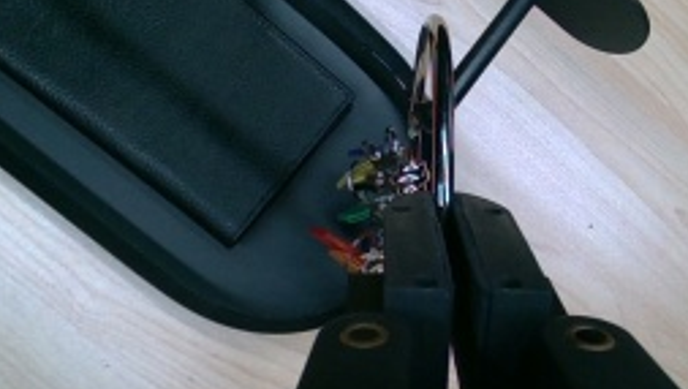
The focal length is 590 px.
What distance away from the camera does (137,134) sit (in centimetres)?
29.4

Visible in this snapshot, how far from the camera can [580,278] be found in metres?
0.308

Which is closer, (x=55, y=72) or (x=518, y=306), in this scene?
(x=518, y=306)

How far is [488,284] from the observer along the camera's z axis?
0.263 feet

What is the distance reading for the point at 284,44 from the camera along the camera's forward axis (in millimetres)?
299

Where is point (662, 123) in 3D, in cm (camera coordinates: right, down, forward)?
(17.6, -3.9, 31.4)

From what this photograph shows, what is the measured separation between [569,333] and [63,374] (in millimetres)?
283

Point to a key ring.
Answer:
(436, 99)

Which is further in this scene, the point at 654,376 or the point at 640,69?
the point at 640,69

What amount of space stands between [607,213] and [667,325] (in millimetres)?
72

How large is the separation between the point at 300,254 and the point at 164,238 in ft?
0.217

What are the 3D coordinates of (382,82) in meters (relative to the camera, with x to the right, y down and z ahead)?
(0.020, -0.055, 0.298)

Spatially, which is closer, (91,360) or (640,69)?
(91,360)

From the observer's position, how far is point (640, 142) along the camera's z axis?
31.3 centimetres

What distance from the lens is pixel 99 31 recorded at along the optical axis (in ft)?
0.970

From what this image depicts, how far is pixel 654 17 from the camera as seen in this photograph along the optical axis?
315mm

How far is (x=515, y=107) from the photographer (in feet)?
1.013

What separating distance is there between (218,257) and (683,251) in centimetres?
25.1
